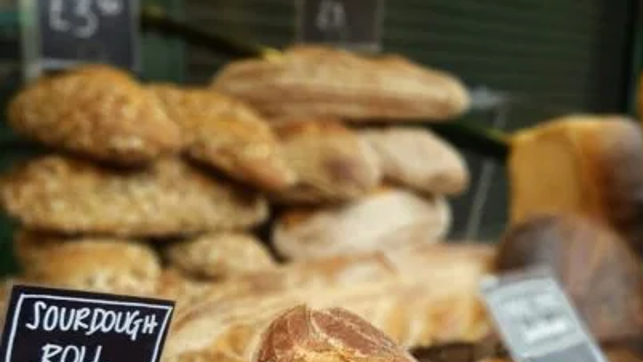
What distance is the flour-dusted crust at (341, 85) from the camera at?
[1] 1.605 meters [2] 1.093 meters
[1] 1.605 meters
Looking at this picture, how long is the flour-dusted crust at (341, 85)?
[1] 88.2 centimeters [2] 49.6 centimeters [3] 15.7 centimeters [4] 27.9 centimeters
[4] 27.9 centimeters
